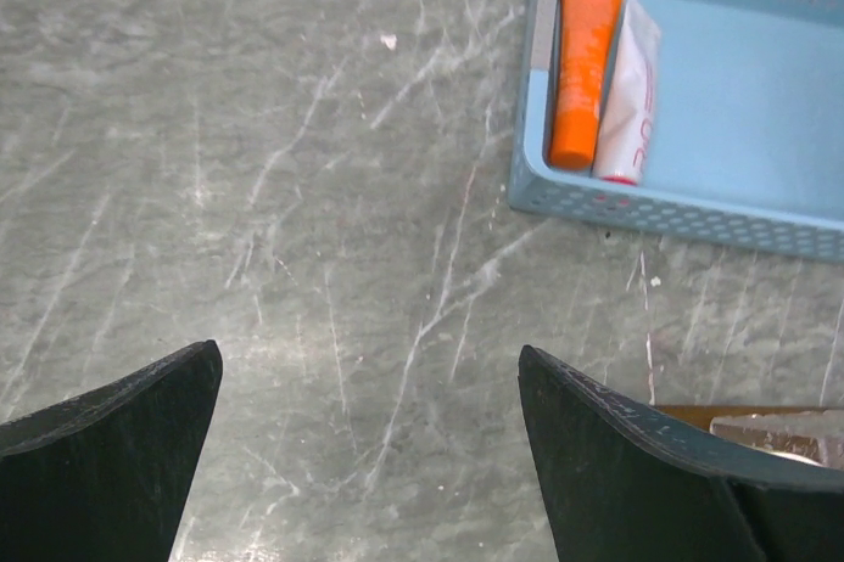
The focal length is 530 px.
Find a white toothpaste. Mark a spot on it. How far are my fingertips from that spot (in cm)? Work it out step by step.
Where the fingertips would meet: at (366, 357), depth ≈ 14.9 cm
White toothpaste: at (624, 133), depth ≈ 35.2 cm
Forward = object depth − fingertip depth = 35.2 − 14.9 = 20.3 cm
Right of the fingertips ≈ 16.5 cm
Down from the fingertips ≈ -12.7 cm
Total distance = √(forward² + right² + down²) = √(20.3² + 16.5² + (-12.7)²) = 29.1 cm
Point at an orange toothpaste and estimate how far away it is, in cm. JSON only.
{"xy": [588, 67], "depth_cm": 36.4}
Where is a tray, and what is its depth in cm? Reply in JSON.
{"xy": [775, 169], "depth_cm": 39.0}
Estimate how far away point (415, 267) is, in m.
0.362
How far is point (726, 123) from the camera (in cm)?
39.2
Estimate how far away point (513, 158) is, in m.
0.366
